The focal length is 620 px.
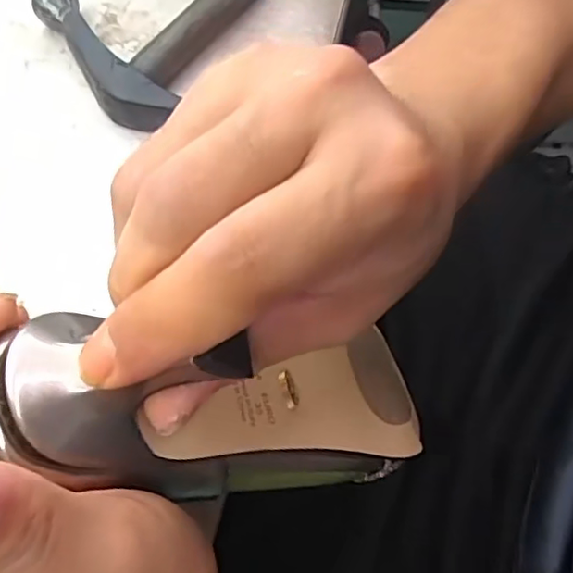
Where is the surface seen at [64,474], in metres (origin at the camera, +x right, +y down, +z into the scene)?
(-0.062, 0.051, 0.165)

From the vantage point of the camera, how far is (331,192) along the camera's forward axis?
13.7 centimetres

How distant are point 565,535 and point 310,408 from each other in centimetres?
20.0

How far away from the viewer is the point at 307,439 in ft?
0.71

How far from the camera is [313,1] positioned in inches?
15.18

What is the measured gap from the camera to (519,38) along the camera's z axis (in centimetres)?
23.4

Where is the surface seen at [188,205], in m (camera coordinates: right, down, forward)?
(-0.023, -0.019, 0.137)

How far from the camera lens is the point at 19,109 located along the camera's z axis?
1.105 ft

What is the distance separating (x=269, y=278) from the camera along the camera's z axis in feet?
0.43

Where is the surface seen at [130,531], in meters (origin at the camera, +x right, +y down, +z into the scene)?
(-0.040, 0.060, 0.151)

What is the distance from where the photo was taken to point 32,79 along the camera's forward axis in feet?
1.13

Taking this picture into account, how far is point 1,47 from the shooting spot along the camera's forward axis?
0.35 meters

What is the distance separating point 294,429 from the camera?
0.22 m
